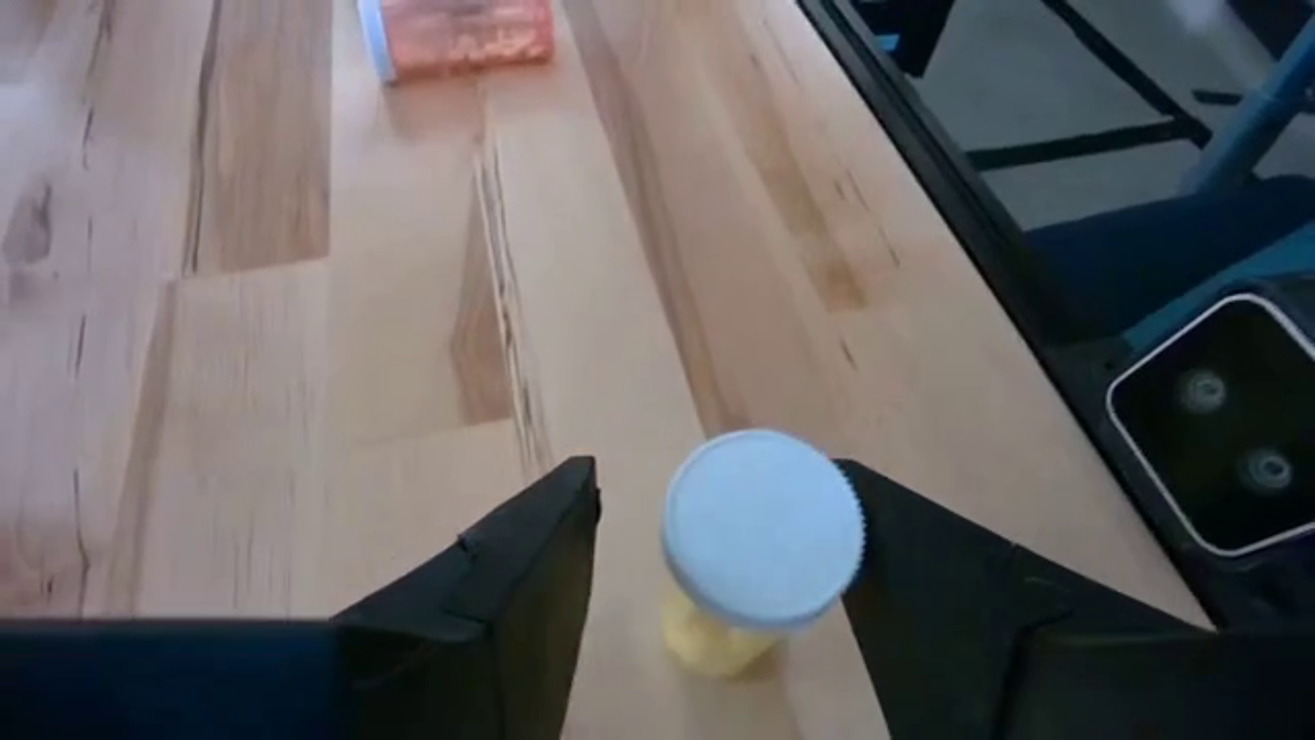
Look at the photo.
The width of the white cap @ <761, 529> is 2.5 cm.
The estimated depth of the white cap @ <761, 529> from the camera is 8.3 cm.
